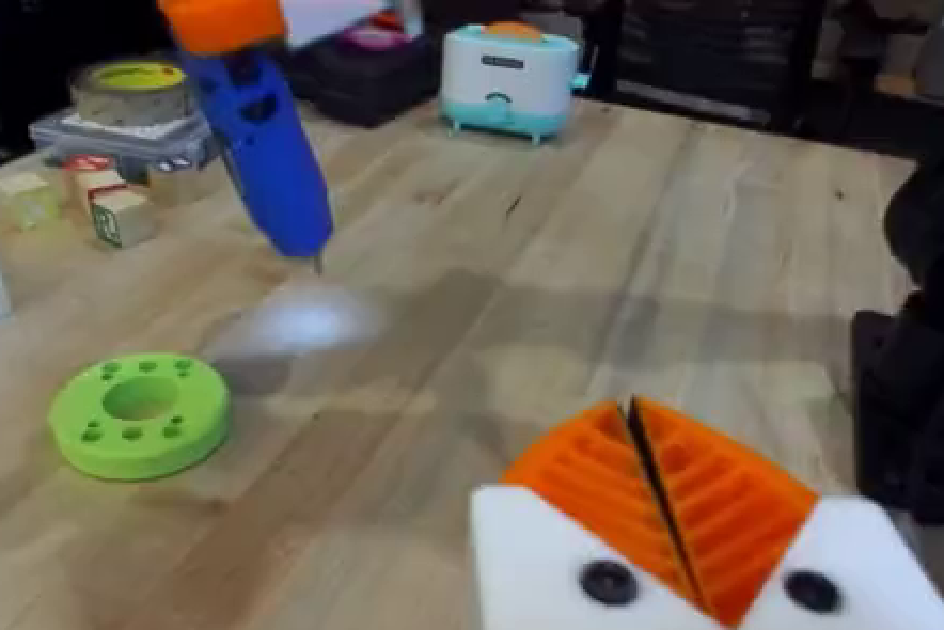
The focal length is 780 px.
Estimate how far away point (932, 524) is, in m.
0.400
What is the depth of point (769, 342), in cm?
52.7
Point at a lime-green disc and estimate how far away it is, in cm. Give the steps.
Pixel: (142, 413)
Edge pixels: (50, 423), (226, 410)
Size in pixels = √((226 - 50)² + (423 - 410)²) = 176 px
True size ≈ 8.6 cm
Depth = focal length × true size / size in pixels = 780 × 8.6 / 176 = 38.1 cm
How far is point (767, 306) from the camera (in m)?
0.564
